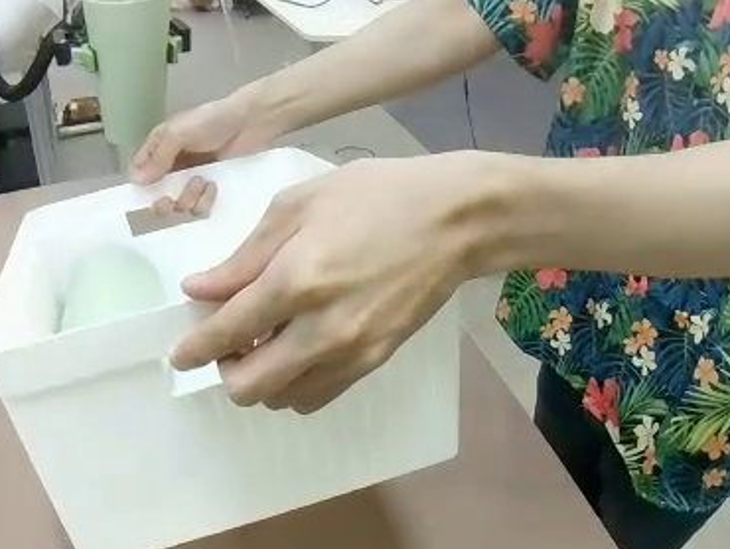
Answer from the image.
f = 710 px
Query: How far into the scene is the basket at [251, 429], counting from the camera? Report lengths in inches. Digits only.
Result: 16.2
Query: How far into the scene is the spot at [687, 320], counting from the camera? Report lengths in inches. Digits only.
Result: 25.3
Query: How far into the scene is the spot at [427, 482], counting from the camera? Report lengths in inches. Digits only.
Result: 25.1
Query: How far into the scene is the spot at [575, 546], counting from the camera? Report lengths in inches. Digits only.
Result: 23.2
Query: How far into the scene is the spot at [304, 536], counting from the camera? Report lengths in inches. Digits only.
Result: 22.8
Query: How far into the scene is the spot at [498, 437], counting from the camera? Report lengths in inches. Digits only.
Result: 27.2
